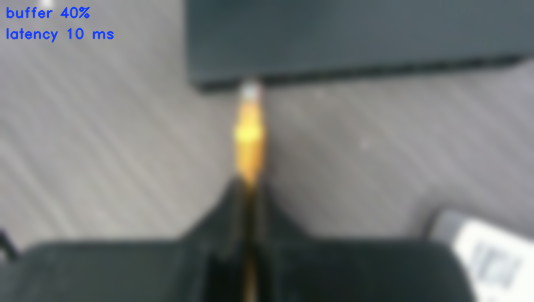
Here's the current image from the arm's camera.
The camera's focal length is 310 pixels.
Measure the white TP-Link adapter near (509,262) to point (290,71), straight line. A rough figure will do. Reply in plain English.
As the crow flies, the white TP-Link adapter near (509,262) to point (290,71) is 5 inches.
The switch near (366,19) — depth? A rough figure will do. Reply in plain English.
The switch near (366,19) has a depth from the camera of 5 inches.
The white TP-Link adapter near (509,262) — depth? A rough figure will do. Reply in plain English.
The depth of the white TP-Link adapter near (509,262) is 5 inches.
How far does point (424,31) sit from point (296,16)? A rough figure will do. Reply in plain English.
Straight-line distance, point (296,16) to point (424,31): 2 inches.
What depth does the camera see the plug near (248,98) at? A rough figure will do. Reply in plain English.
The distance between the lens and the plug near (248,98) is 6 inches.
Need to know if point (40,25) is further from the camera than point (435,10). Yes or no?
Yes.
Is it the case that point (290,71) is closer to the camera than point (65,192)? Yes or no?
Yes.
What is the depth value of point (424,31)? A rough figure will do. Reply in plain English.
The picture puts point (424,31) at a depth of 5 inches.
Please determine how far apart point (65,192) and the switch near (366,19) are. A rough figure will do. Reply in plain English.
Straight-line distance, point (65,192) to the switch near (366,19): 7 inches.
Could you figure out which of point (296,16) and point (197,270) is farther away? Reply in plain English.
Comparing point (197,270) and point (296,16), the more distant object is point (296,16).
